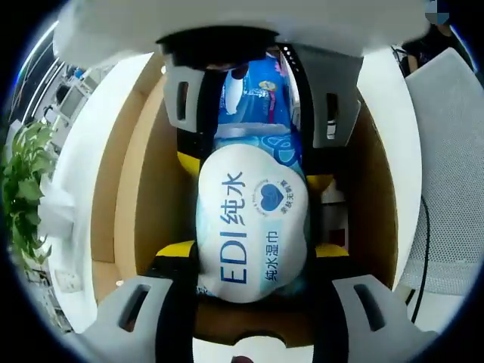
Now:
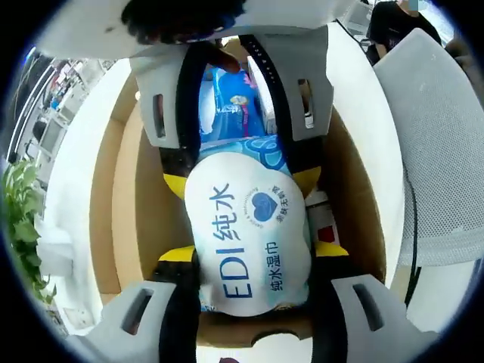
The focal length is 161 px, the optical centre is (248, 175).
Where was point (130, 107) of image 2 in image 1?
[154, 80]
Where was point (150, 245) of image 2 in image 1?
[152, 217]
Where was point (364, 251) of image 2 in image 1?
[374, 261]
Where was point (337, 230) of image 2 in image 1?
[348, 233]
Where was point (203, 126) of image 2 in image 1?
[228, 106]
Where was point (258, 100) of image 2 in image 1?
[287, 87]
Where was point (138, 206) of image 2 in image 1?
[145, 174]
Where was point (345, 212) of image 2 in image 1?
[362, 216]
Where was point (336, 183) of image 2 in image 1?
[357, 184]
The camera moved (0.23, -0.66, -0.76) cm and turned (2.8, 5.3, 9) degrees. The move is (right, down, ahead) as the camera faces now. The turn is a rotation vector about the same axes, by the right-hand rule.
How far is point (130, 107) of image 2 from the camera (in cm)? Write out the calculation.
Same point in image 1: (154, 80)
Lens distortion: too large to triangulate
Depth by eye ≈ 20.2 cm
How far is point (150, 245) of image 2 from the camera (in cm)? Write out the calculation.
Same point in image 1: (152, 217)
Lens distortion: too large to triangulate
Depth by eye ≈ 9.1 cm
